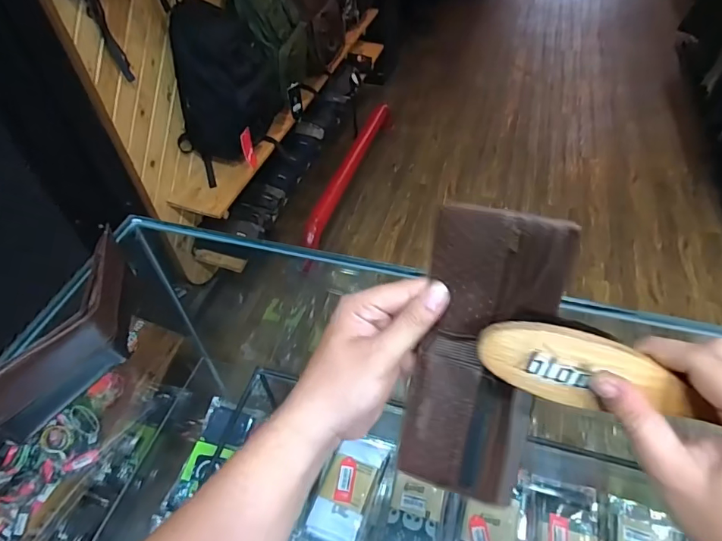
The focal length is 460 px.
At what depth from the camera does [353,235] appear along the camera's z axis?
2.433 m

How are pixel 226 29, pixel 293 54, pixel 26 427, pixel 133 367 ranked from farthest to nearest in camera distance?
pixel 293 54, pixel 226 29, pixel 133 367, pixel 26 427

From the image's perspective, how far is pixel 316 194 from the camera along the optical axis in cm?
270.2

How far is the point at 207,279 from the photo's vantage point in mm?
1981

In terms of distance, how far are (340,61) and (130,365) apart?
183.7cm

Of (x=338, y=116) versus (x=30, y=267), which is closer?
(x=30, y=267)

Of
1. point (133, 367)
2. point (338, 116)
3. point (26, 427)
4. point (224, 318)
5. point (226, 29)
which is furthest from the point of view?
point (338, 116)

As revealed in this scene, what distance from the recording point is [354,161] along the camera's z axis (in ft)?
8.154

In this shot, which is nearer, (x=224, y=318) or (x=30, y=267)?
(x=30, y=267)

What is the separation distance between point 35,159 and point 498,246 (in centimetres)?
136.6

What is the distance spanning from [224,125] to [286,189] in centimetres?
45.3

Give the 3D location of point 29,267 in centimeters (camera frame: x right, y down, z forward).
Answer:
(-96.0, -0.8, 134.6)

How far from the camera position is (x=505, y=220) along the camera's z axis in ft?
0.959

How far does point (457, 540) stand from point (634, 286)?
71.46 inches

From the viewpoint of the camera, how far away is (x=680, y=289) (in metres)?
2.132

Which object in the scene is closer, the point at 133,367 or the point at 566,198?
the point at 133,367

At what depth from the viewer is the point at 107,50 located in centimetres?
126.0

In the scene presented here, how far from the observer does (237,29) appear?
1.621m

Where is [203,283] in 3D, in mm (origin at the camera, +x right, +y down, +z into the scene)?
(-663, 53, 1956)

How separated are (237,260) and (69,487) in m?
0.952

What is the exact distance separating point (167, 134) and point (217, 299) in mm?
749

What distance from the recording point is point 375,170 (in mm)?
2683

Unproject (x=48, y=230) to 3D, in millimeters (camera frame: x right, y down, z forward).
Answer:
(-923, -118, 1372)
